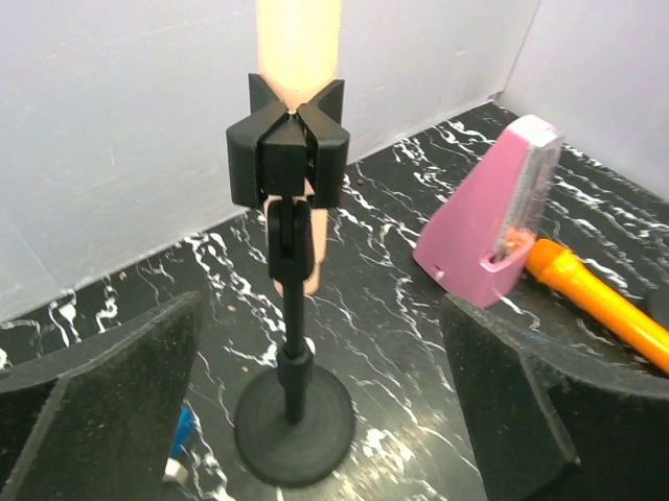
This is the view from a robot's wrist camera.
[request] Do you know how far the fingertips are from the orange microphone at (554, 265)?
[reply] ~15.8 in
